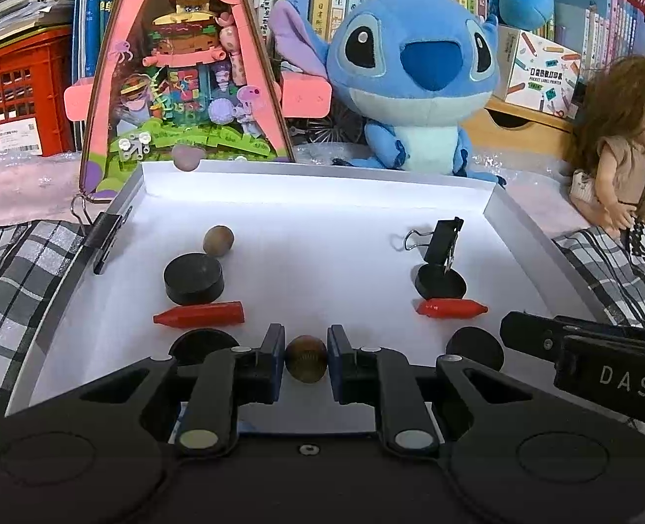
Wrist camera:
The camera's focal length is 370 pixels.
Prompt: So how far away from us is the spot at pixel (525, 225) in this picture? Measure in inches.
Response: That's 10.2 inches.

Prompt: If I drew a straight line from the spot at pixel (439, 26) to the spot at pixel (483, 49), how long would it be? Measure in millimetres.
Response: Somewhere around 47 millimetres.

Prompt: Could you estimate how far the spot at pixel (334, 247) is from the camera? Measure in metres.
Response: 0.240 metres.

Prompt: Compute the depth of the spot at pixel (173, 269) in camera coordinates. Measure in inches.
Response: Estimated at 7.6 inches.

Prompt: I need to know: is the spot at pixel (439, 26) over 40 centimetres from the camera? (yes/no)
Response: No

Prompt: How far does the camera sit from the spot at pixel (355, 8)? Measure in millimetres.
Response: Estimated at 242 millimetres.

